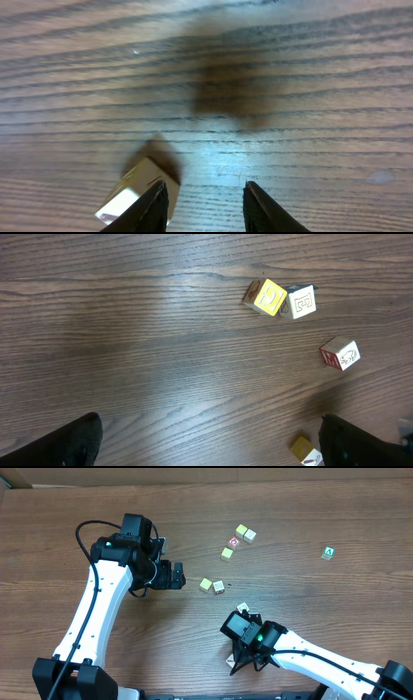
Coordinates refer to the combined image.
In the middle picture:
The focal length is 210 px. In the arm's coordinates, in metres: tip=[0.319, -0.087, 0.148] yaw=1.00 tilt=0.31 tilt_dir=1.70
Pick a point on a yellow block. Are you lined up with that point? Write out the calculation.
Yellow block: at (303, 450)
Going straight down, the gripper lands at: (174, 345)
Error right in the picture: about 0.184 m
Error up in the picture: about -0.167 m
Picture right, in the arm's axes = (cos(yaw), sin(yaw)) = (cos(1.00), sin(1.00)) = (0.540, 0.841)
Picture up, in the arm's axes = (-sin(yaw), cos(yaw)) = (-0.841, 0.540)
Move = error right * picture right + error up * picture up = 0.184 * (0.540, 0.841) + (-0.167) * (-0.841, 0.540) = (0.240, 0.065) m
New position = tip + move = (0.319, -0.087) + (0.240, 0.065) = (0.559, -0.022) m
Distance to move = sqrt(0.240^2 + 0.065^2) = 0.249 m
Lined up (within 0.02 m)? 0.249 >= 0.02, so no
